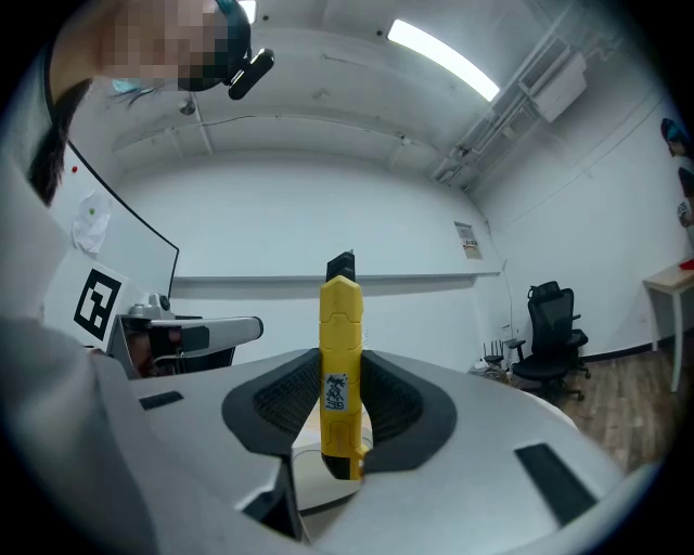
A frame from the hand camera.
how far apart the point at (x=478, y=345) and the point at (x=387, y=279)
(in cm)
about 149 centimeters
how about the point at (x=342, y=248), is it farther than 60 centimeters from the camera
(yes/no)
yes
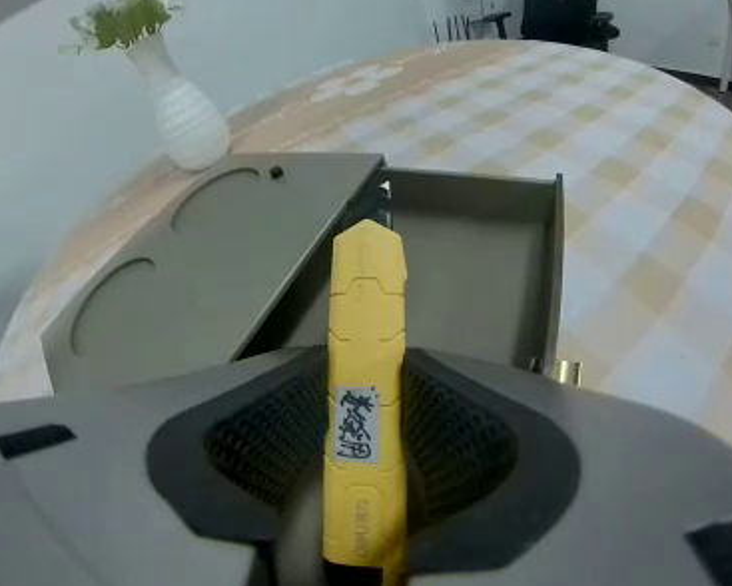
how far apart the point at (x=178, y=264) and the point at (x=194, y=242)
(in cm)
about 2 centimeters
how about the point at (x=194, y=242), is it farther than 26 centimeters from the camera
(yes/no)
no
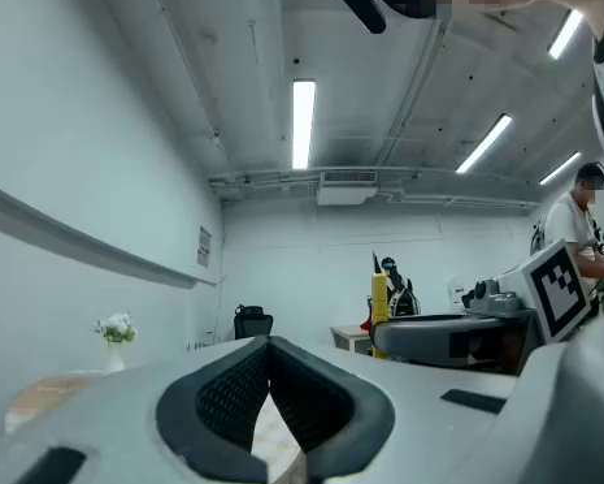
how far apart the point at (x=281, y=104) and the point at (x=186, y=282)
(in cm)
about 256 centimeters
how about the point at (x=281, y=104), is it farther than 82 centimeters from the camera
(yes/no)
yes
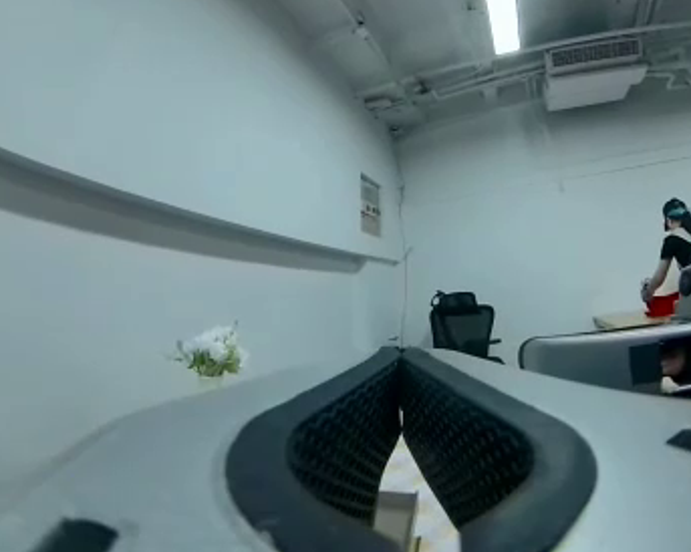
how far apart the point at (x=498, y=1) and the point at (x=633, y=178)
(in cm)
about 221 centimeters
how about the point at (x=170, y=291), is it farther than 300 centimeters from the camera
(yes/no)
no
